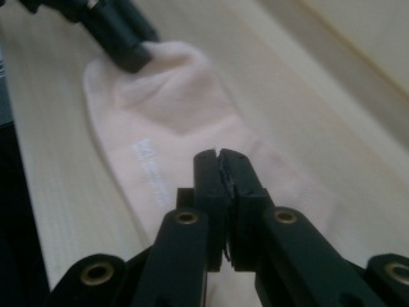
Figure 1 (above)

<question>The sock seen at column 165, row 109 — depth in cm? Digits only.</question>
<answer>18.3</answer>
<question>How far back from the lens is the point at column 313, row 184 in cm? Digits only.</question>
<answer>15.5</answer>
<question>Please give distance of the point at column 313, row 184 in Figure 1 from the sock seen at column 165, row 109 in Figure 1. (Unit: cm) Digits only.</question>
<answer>10.1</answer>
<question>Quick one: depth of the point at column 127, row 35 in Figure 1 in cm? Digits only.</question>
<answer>18.9</answer>
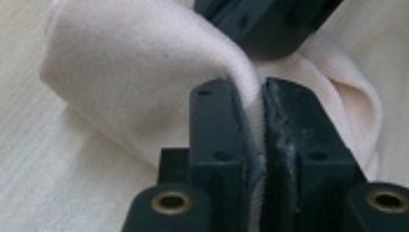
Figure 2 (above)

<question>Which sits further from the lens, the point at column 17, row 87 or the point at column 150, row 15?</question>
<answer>point at column 17, row 87</answer>
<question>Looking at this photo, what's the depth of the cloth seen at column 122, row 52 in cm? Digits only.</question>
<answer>10.0</answer>
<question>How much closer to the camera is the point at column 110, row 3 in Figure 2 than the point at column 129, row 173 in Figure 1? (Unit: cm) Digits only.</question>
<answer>6.5</answer>
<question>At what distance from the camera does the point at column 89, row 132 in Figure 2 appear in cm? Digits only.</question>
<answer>15.9</answer>
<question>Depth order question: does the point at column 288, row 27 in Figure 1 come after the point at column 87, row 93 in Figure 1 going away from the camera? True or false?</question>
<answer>True.</answer>
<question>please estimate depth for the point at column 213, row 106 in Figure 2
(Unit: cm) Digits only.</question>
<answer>8.2</answer>
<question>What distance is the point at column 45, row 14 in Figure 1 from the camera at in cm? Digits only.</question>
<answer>23.5</answer>
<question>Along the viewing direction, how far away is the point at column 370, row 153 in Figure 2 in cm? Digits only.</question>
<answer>15.4</answer>
